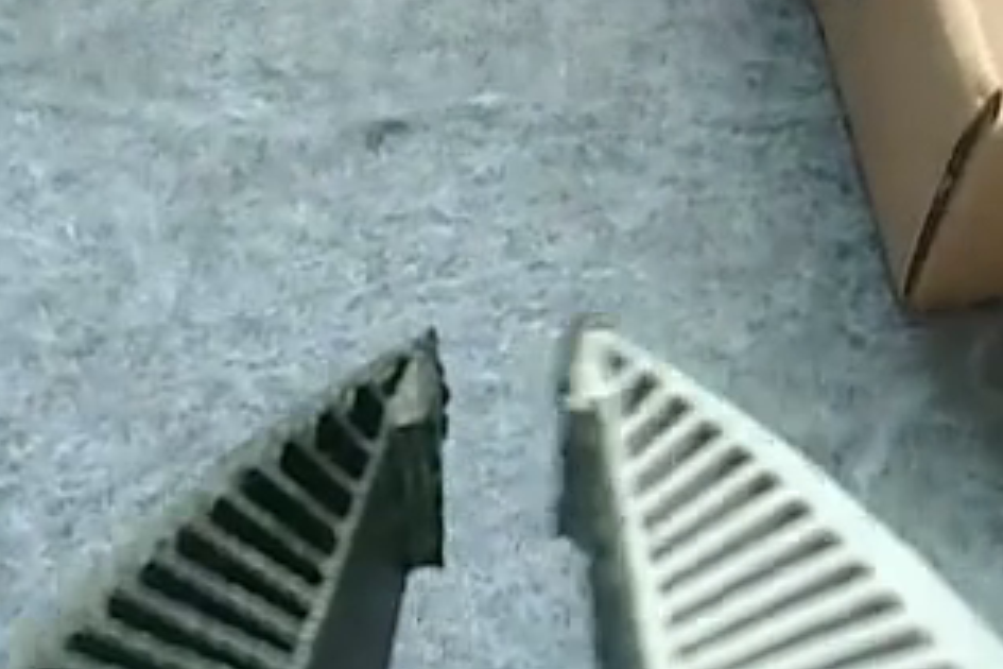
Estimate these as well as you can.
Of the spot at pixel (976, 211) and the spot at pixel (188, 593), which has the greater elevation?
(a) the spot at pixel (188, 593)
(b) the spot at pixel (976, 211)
(a)
